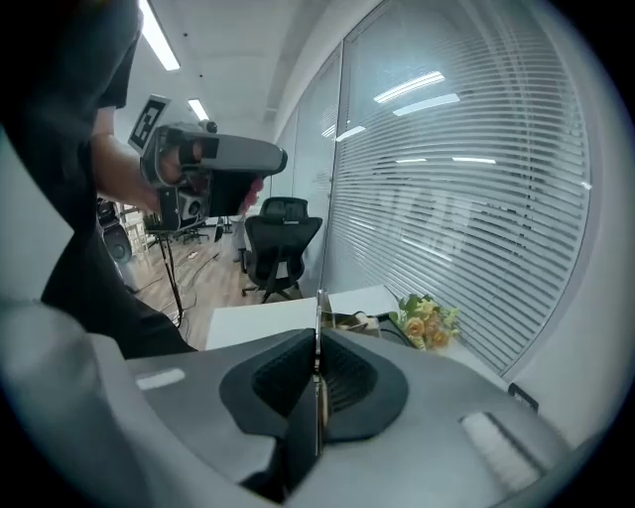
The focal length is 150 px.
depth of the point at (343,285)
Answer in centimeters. Approx. 92.4 cm.
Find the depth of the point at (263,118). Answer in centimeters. Approx. 304.1 cm.
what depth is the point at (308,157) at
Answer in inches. Approx. 53.5 in.
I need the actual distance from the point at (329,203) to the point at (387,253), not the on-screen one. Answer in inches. Approx. 22.8 in.
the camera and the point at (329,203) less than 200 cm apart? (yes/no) Yes.
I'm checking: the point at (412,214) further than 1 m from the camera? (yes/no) No.
